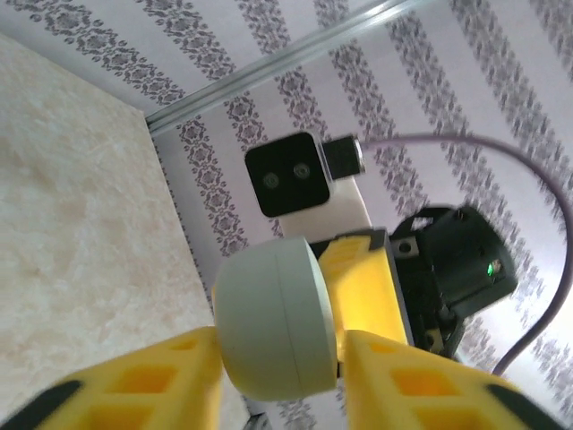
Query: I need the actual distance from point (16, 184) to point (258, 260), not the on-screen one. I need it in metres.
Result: 0.439 m
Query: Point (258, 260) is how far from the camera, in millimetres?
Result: 93 mm
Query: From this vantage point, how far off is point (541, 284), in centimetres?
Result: 68.7 cm
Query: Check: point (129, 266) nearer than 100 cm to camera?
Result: Yes
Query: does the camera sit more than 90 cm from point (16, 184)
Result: No
